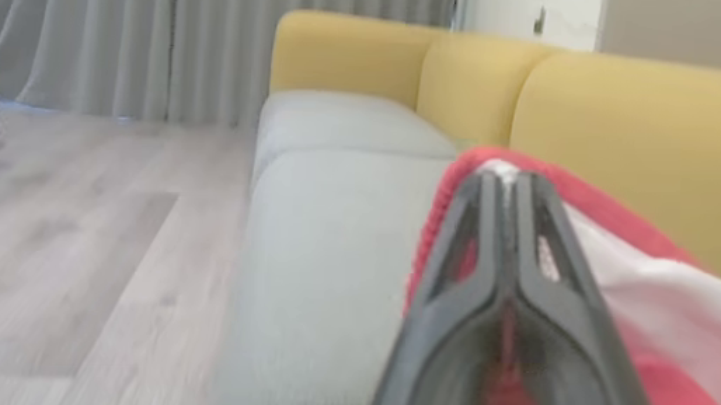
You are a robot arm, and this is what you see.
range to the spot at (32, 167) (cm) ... 268
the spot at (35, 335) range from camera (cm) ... 149
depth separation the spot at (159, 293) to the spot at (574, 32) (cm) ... 40
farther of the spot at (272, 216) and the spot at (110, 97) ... spot at (110, 97)
